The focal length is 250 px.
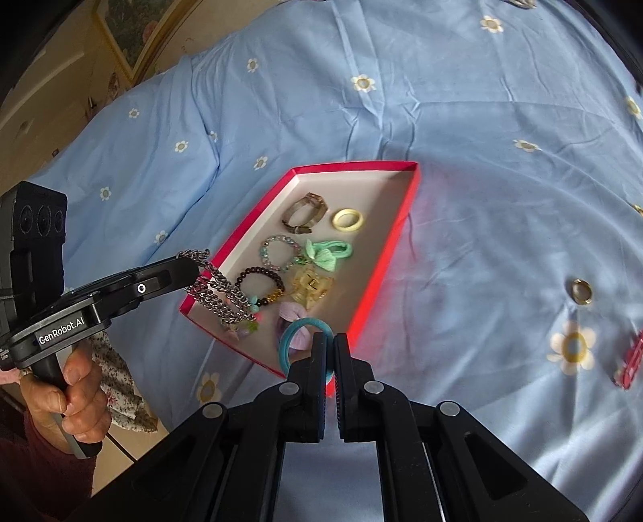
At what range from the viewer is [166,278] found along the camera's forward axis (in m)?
0.128

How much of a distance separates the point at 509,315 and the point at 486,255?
2.54 inches

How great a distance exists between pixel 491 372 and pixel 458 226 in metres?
0.153

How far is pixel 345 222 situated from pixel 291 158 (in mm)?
320

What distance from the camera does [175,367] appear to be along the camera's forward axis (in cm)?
26.7

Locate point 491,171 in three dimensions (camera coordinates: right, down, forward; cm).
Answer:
(20.4, -12.9, 23.7)

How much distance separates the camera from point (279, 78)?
1.476 ft

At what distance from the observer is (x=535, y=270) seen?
0.156m

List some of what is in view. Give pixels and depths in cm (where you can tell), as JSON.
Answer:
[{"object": "red hair clip", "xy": [631, 361]}, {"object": "gold ring", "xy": [582, 291]}, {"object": "chain", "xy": [219, 291]}, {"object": "lilac bow", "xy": [296, 314]}, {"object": "amber hair clip", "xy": [311, 287], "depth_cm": 21.7}, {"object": "teal ring", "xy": [296, 336]}]

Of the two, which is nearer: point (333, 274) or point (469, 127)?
point (333, 274)

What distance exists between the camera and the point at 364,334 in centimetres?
19.1

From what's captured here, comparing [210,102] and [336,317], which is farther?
[210,102]

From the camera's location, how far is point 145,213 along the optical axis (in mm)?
556

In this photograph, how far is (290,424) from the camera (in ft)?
0.215

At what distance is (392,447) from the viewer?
2.00 inches

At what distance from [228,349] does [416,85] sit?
53.0 centimetres

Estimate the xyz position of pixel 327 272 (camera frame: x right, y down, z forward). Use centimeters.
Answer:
(0.1, -0.4, 24.9)

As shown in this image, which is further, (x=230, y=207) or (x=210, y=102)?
(x=210, y=102)
